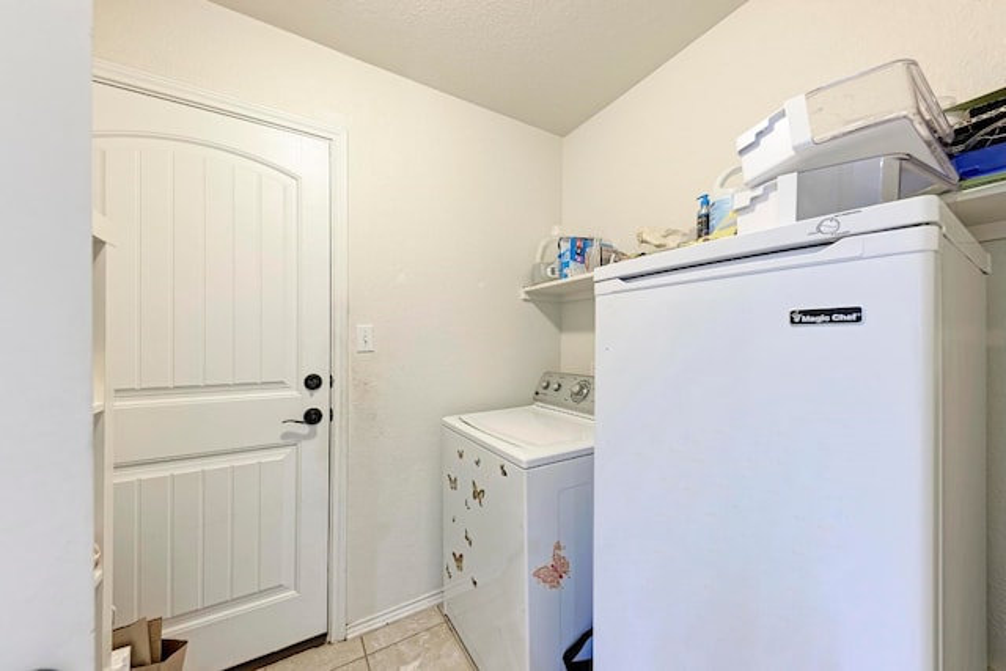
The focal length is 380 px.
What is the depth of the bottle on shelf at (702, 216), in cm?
111.9
